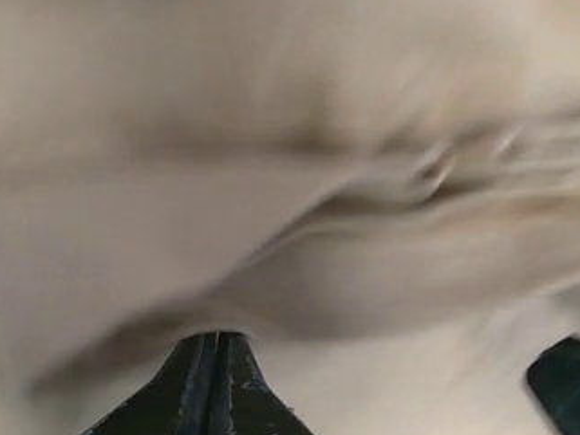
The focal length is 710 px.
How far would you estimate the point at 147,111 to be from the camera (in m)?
0.136

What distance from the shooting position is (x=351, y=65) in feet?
0.481

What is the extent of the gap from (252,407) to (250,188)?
0.183 feet

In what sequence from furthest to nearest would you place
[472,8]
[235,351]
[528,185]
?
1. [528,185]
2. [472,8]
3. [235,351]

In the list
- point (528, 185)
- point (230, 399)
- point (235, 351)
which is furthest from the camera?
point (528, 185)

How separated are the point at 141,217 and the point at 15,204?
0.93 inches

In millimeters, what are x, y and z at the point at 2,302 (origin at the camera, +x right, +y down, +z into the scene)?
(-55, 16, 132)

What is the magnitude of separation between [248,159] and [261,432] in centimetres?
6.9

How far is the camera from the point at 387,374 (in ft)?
0.650

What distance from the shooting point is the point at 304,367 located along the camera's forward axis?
0.601 feet

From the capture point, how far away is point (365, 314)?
0.573ft

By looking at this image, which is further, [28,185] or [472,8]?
[472,8]

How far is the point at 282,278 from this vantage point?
0.519ft

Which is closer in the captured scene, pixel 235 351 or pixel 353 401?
pixel 235 351

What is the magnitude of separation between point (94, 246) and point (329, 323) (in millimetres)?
64

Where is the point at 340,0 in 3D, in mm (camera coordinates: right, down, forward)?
(10, -42, 140)

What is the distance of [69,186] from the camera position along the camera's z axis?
13.2 cm

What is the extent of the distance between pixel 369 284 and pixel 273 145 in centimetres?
4.3

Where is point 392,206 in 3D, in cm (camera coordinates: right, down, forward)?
(2.4, -0.2, 16.5)

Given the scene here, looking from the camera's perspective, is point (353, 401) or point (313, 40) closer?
point (313, 40)

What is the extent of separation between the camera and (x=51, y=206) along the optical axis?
131mm

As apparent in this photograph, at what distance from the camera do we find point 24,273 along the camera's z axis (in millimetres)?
132

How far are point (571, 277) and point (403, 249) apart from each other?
0.056m
